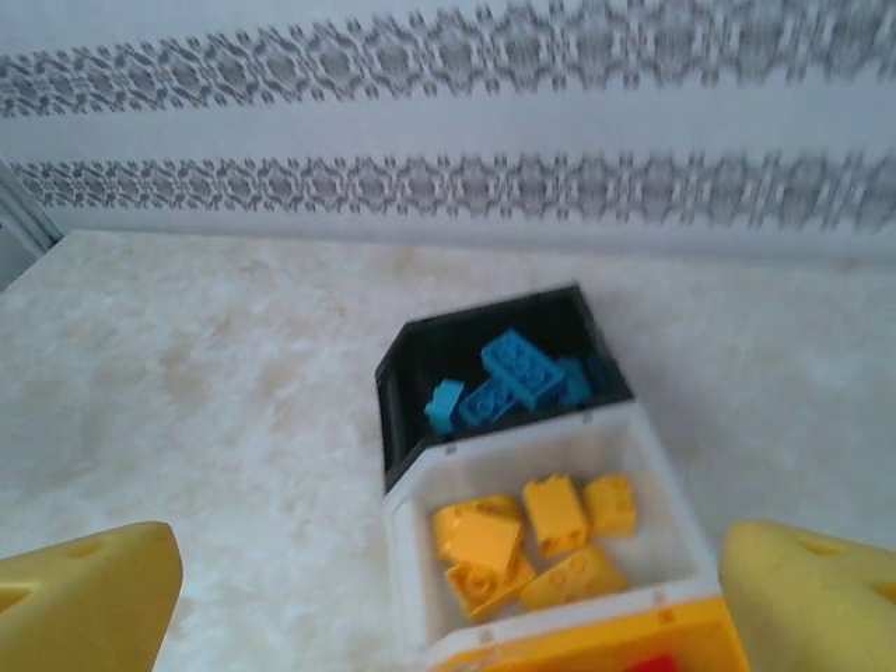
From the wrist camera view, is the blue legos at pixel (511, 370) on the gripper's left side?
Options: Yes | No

No

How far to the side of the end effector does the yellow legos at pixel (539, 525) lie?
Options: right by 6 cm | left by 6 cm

right by 6 cm

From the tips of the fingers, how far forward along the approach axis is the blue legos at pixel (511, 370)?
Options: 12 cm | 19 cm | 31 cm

31 cm

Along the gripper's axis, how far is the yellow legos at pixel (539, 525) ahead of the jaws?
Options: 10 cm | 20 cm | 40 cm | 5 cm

20 cm

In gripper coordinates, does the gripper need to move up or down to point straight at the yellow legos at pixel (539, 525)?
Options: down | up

down

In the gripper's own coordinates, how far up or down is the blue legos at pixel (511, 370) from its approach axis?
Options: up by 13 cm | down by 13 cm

down by 13 cm

